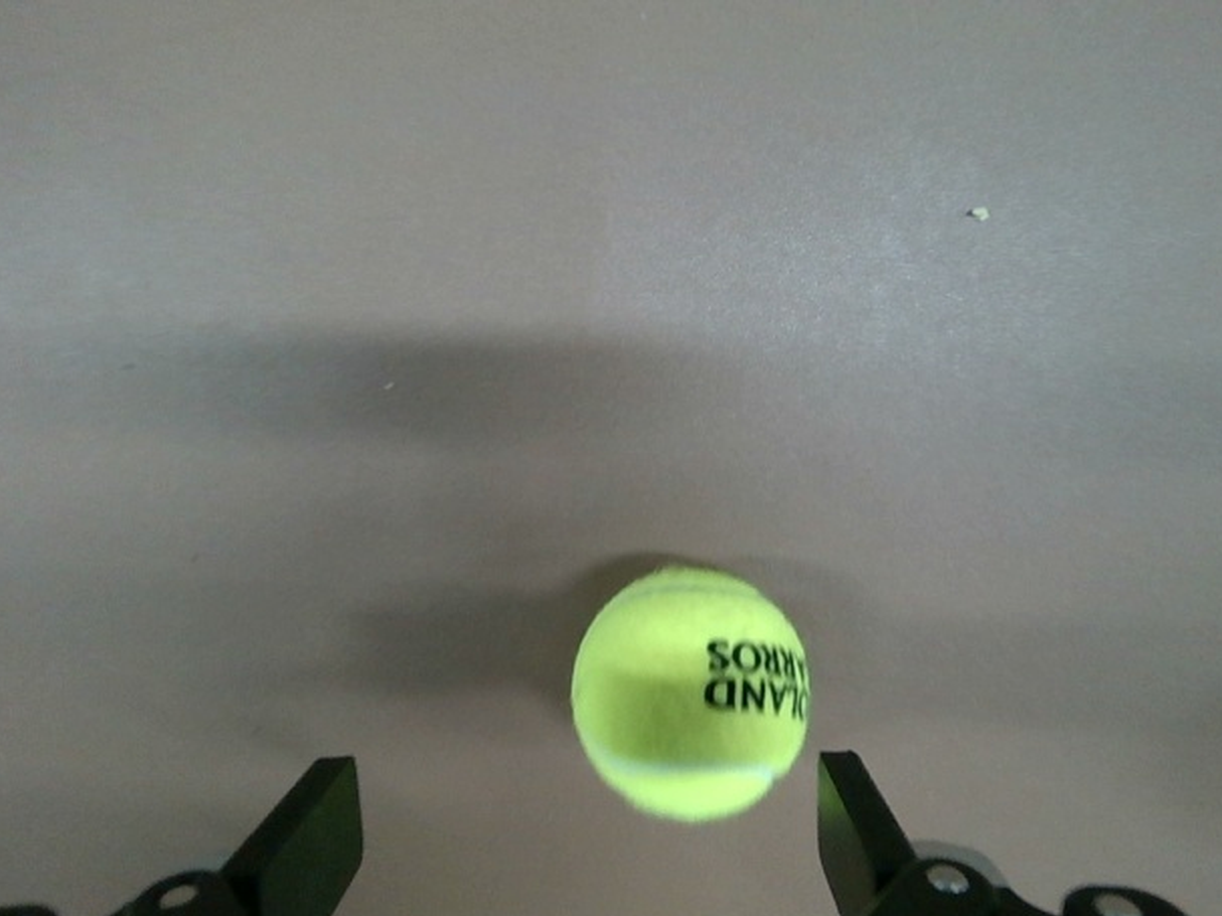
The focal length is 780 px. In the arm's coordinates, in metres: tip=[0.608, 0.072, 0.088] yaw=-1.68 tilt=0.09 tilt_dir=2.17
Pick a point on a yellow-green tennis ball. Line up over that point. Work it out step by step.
Yellow-green tennis ball: at (691, 689)
Where the gripper would land: (606, 700)
Error right in the image ≈ 0.022 m
Error up in the image ≈ 0.004 m
Image right, in the arm's axes = (cos(yaw), sin(yaw)) = (cos(-1.68), sin(-1.68)) = (-0.109, -0.994)
Image up, in the arm's axes = (-sin(yaw), cos(yaw)) = (0.994, -0.109)
Move = error right × image right + error up × image up = 0.022 × (-0.109, -0.994) + 0.004 × (0.994, -0.109) = (0.002, -0.022) m
Target = tip + move = (0.608, 0.072) + (0.002, -0.022) = (0.610, 0.050) m
Distance to move = √(0.002² + (-0.022)²) = 0.022 m
Lined up to begin with (within 0.02 m)? 0.022 ≥ 0.02, so no
